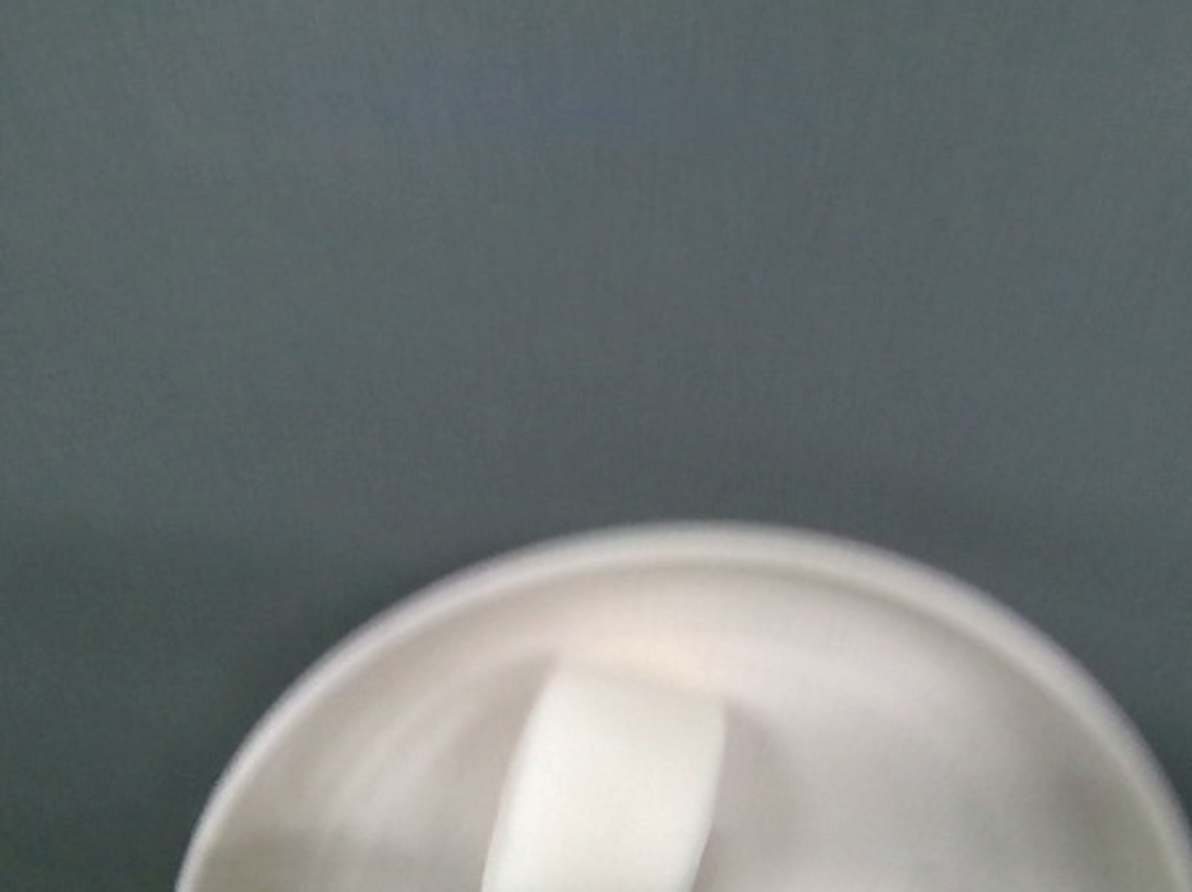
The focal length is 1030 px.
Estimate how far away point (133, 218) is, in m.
0.19
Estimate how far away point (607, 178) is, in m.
0.19
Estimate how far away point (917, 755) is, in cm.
20.1
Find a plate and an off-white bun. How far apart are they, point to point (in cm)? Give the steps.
Plate: at (1074, 742), depth: about 19.1 cm
Off-white bun: at (599, 835), depth: about 18.5 cm
Difference in the image plane: about 8.9 cm
Depth difference = 19.1 - 18.5 = 0.6 cm
Total distance = sqrt(difference in the image plane^2 + depth difference^2) = sqrt(8.9^2 + 0.6^2) = 8.9 cm
